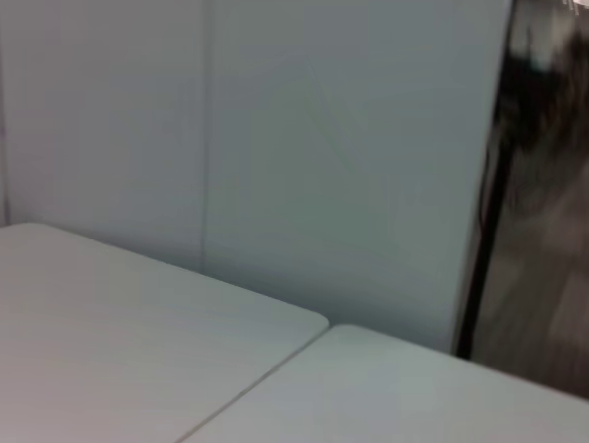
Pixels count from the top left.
From the viewpoint of this photo, the point at 350,294 is 0.847 m away.
The camera sees the point at 489,399 at a depth of 0.665 m.
Between the point at 164,132 and the point at 95,324, the more distant from the lens is the point at 164,132.
The difference in camera distance, the point at 478,291 minus the point at 289,137, is 0.773 m.
